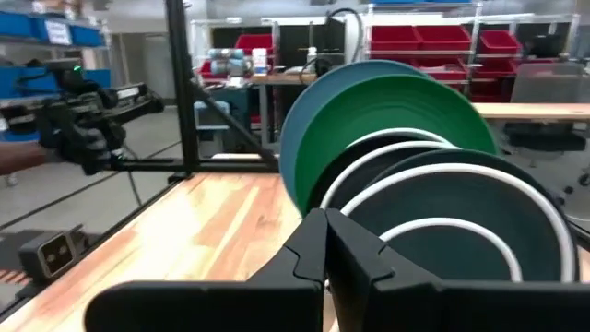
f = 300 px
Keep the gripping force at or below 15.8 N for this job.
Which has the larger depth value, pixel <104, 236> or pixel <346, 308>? pixel <104, 236>
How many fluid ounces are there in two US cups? There are 16 US fluid ounces in two US cups.
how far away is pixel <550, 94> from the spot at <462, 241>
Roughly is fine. ~3.3 m
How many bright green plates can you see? There is one bright green plate.
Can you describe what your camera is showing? Several round plates in blue, green and dark colours stand on edge close together above a wooden table, with dark gripper fingers in front and a workshop with shelves and red bins behind.
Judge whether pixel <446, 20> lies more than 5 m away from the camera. no
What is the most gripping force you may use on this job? 15.8 N.
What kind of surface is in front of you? A light wooden tabletop.
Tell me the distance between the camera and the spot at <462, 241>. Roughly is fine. ~0.2 m
